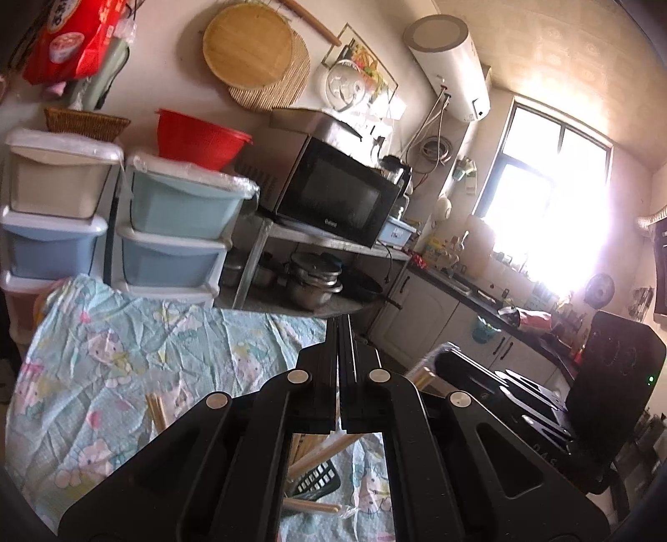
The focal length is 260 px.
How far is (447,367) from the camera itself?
0.454 ft

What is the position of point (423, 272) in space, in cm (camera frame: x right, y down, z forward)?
(58.7, 4.1, 159.0)

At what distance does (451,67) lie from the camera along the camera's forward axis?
1.044 metres

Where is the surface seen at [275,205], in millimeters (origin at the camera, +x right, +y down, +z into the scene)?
(-168, -176, 725)

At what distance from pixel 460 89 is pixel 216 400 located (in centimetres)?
187.3

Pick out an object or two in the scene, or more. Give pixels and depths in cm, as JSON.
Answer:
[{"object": "basket", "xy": [317, 480], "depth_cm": 21.8}, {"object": "light blue cartoon cloth", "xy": [125, 359], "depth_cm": 30.8}]

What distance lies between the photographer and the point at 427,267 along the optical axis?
6.022ft

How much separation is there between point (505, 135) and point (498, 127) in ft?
0.398

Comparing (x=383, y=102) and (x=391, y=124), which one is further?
(x=391, y=124)

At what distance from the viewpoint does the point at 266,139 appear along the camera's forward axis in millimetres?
803

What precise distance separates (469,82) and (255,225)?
1587 mm

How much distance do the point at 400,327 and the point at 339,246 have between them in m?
0.951

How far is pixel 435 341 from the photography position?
1.517m

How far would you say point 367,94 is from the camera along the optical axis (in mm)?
1174

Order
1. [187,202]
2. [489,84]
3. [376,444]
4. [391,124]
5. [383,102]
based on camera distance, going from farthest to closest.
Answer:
[489,84] → [391,124] → [383,102] → [187,202] → [376,444]

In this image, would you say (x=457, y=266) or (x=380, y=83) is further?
(x=457, y=266)

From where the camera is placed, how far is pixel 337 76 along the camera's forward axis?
0.963 metres

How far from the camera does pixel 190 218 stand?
0.545m
